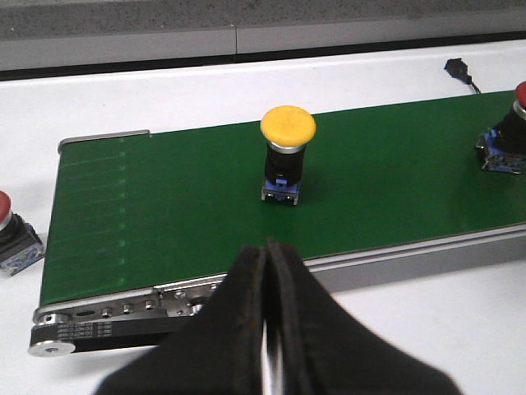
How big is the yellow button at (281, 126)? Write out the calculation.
True size ≈ 3.6 cm
Edges: (260, 126), (316, 126)
Size in pixels = 316 - 260 = 56 px
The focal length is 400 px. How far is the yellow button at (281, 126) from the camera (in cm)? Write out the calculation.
Distance from the camera = focal length * true size / size in pixels = 400 * 3.6 / 56 = 25.7 cm
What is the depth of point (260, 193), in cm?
32.9
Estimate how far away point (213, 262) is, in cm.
29.1
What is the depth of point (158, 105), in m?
0.487
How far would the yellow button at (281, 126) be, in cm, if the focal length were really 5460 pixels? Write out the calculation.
Distance from the camera = focal length * true size / size in pixels = 5460 * 3.6 / 56 = 351.0 cm
